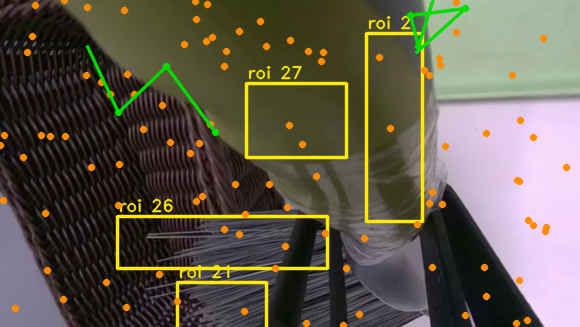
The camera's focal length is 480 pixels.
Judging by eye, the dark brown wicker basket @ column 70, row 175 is 38 centimetres from the camera.
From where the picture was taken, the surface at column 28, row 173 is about 36 centimetres away.
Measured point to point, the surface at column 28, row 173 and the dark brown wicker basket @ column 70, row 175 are 3 centimetres apart.
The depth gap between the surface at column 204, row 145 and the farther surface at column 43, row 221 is 12 centimetres.
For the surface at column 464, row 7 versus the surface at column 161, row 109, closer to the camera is the surface at column 464, row 7.
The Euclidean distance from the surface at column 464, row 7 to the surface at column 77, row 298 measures 35 centimetres.
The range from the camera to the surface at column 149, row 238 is 43 centimetres.
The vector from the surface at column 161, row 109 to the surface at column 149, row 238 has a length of 12 centimetres.
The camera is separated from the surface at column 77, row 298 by 39 centimetres.
